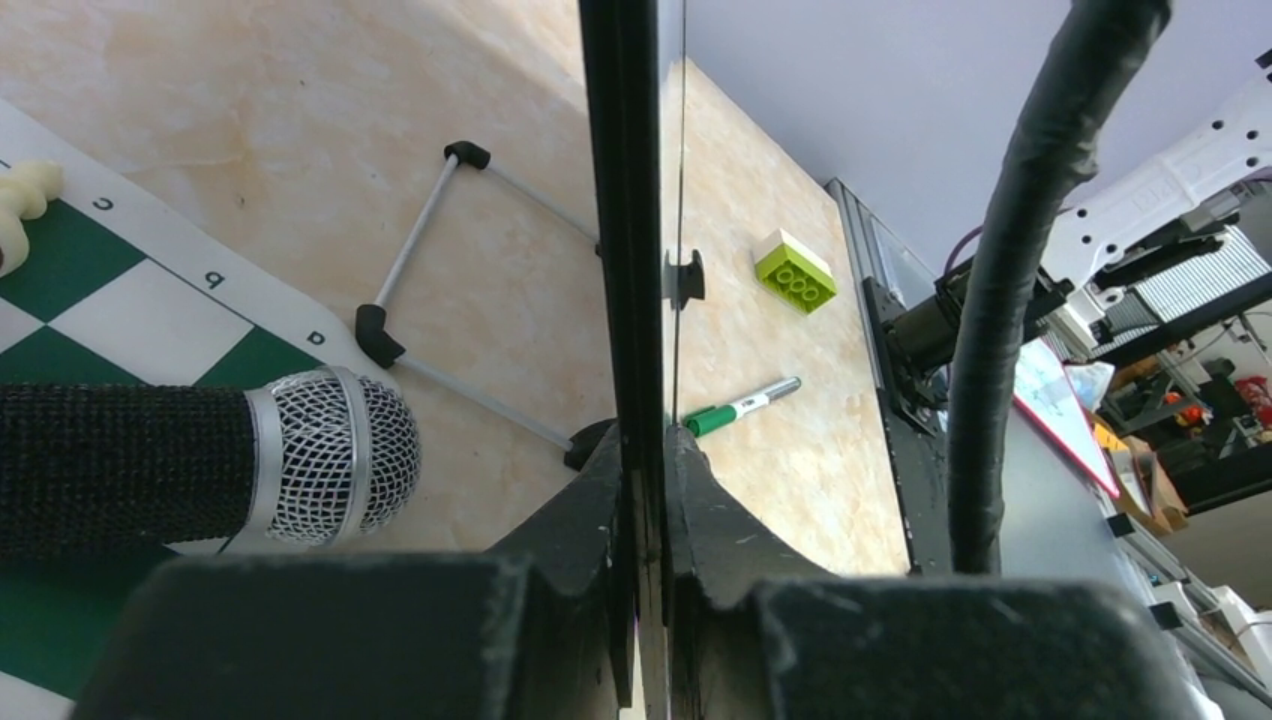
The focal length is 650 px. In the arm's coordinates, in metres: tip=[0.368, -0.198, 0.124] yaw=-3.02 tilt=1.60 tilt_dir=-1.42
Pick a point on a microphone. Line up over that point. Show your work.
Microphone: pixel (138, 465)
Where the gripper would land: (447, 597)
Offset right in the image ~ -0.092 m
Offset up in the image ~ -0.009 m (as if seen from straight overhead; perspective puts the point's pixel above the landing spot)
Image right, in the arm's axes = (cos(yaw), sin(yaw)) = (cos(-3.02), sin(-3.02)) = (-0.993, -0.121)
Image up, in the arm's axes = (-sin(yaw), cos(yaw)) = (0.121, -0.993)
Move = offset right * image right + offset up * image up = -0.092 * (-0.993, -0.121) + (-0.009) * (0.121, -0.993) = (0.090, 0.020) m
New position = tip + move = (0.368, -0.198) + (0.090, 0.020) = (0.458, -0.178) m
Length of the move = sqrt(0.090**2 + 0.020**2) = 0.092 m
Lined up before the move (within 0.02 m)? 0.092 >= 0.02, so no
